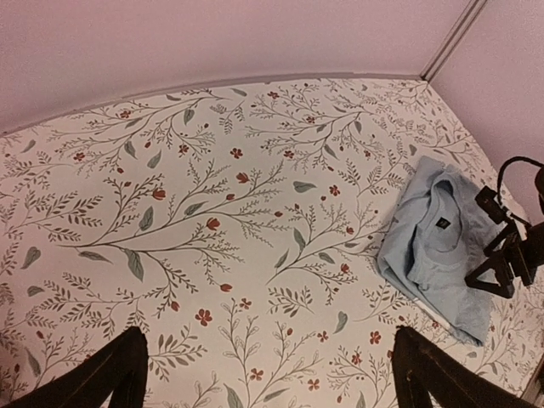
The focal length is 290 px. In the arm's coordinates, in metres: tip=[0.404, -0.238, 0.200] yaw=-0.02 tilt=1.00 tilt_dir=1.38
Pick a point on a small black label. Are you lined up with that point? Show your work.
Small black label: pixel (443, 223)
Spot straight below the gripper: (218, 351)
Offset right in the image ≈ 0.333 m
Offset up in the image ≈ 0.173 m
Image right, in the arm's axes = (cos(yaw), sin(yaw)) = (cos(-0.02), sin(-0.02)) = (1.000, -0.020)
Image up, in the arm's axes = (-sin(yaw), cos(yaw)) = (0.020, 1.000)
Move = offset right × image right + offset up × image up = 0.333 × (1.000, -0.020) + 0.173 × (0.020, 1.000) = (0.336, 0.166) m
Target = tip + move = (0.404, -0.238) + (0.336, 0.166) = (0.740, -0.072) m
Length of the move = √(0.336² + 0.166²) = 0.375 m
Lined up (within 0.02 m)? 0.375 ≥ 0.02, so no
